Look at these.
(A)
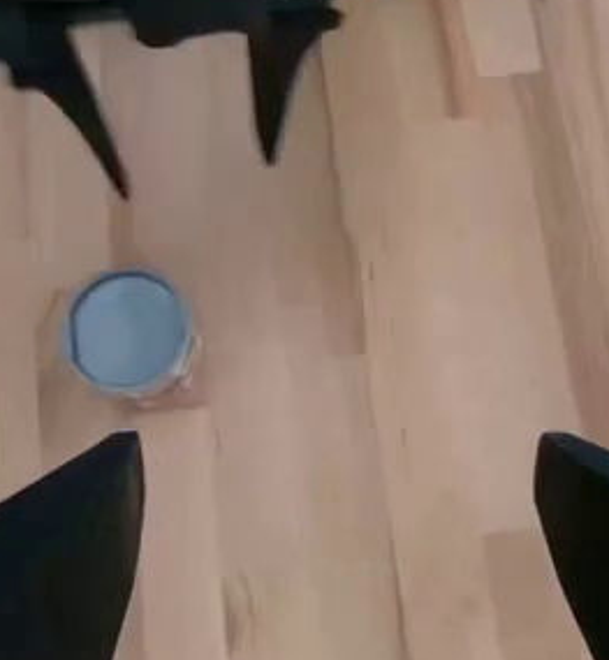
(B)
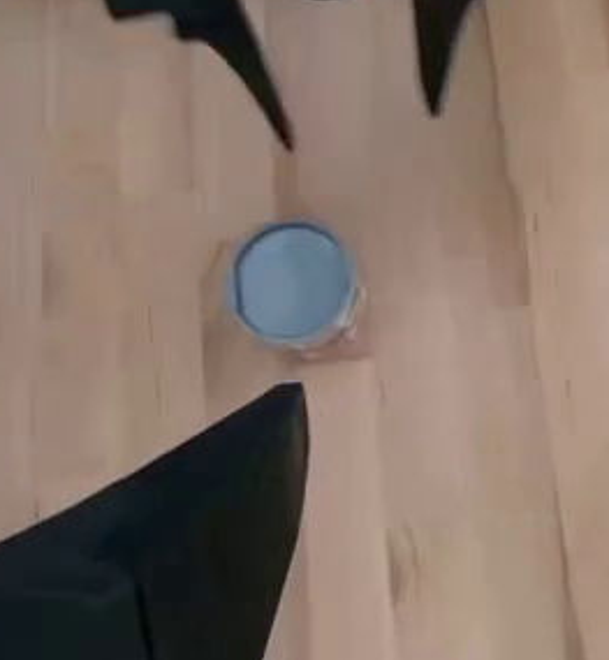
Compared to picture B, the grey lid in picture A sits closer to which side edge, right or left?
Left
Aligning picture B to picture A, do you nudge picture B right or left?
Left
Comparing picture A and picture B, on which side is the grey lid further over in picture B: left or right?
Right
